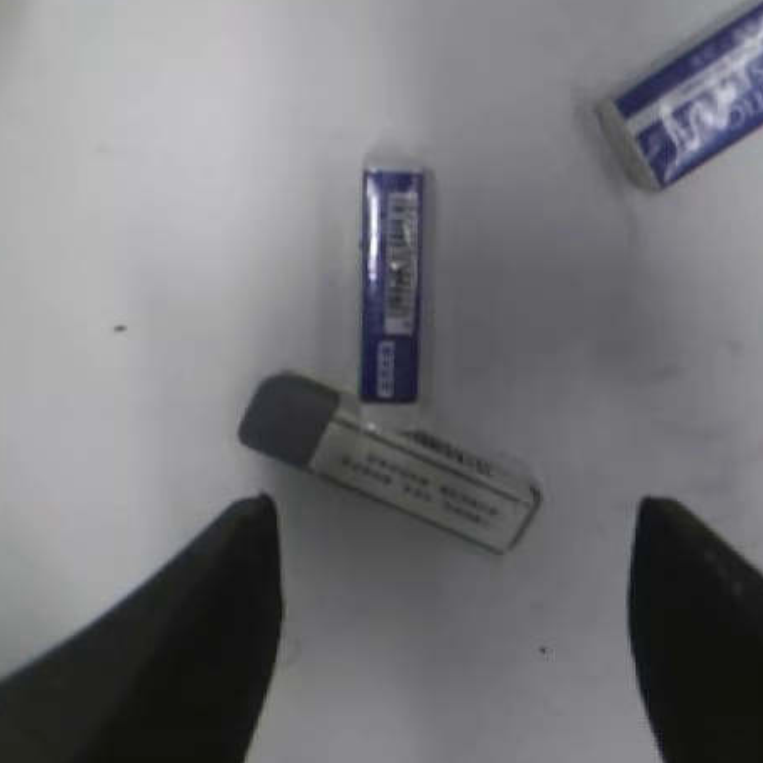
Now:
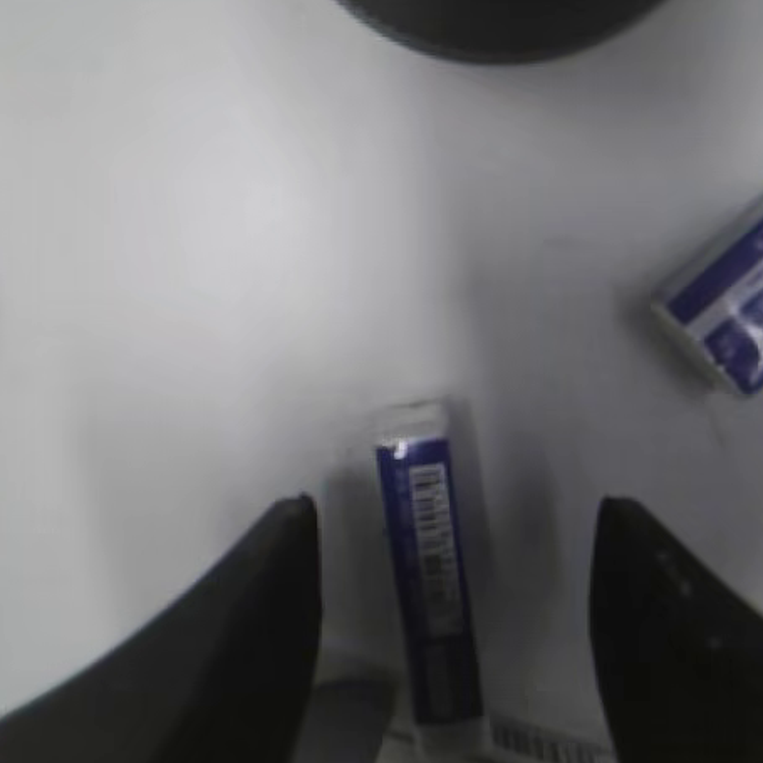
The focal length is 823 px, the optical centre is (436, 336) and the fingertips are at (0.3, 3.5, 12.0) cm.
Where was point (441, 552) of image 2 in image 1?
[404, 266]
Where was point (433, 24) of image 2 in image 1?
out of view
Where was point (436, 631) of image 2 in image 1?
[390, 329]
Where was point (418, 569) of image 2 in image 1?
[383, 276]
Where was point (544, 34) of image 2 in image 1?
out of view
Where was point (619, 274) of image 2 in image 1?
[578, 76]
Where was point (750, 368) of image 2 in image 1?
[667, 164]
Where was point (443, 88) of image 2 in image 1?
out of view
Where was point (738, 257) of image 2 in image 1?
[678, 70]
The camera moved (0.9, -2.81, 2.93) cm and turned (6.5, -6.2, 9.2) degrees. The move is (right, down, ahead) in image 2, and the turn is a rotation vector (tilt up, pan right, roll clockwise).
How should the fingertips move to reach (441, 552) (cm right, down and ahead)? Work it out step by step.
Same point in image 1: (404, 266)
Lens distortion: small
With the camera's turn undone = (404, 266) rotated by (-6.5, 6.2, -9.2) degrees = (490, 358)
Parallax in y = 358 - 552 = -194 px
Pixels from centre = 358 - 336 = 22 px
Depth = (focal length · move down - pixels from centre · move ahead) / parallax = (823 · (-2.81) - 22 · 2.93) / (-194) = (-2312.63 - 64.46) / (-194) = -2377.09 / (-194) = 12.3 cm
Right of the camera = (x - centre x) · depth / focal length = (441 - 436) · 12.3 / 823 = 0.1 cm
Down from the camera = (y - centre y) · depth / focal length = (552 - 336) · 12.3 / 823 = 3.2 cm
Offset = (right, down, depth) - fingertips = (0.1, 3.2, 12.3) - (0.3, 3.5, 12.0) = (-0.2, -0.3, 0.3) cm
Would the fingertips close on that exact spot? yes
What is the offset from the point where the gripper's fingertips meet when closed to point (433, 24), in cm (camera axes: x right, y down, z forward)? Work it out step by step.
Same point in image 1: out of view, so can't triangulate
Estimated depth ≈ 12.1 cm
Right of the camera = (x - centre x) · depth / focal length = (433 - 436) · 12.1 / 823 = 0.0 cm
Down from the camera = (y - centre y) · depth / focal length = (24 - 336) · 12.1 / 823 = -4.6 cm
Offset = (right, down, depth) - fingertips = (0.0, -4.6, 12.1) - (0.3, 3.5, 12.0) = (-0.3, -8.1, 0.1) cm
Would the fingertips close on that exact spot? no
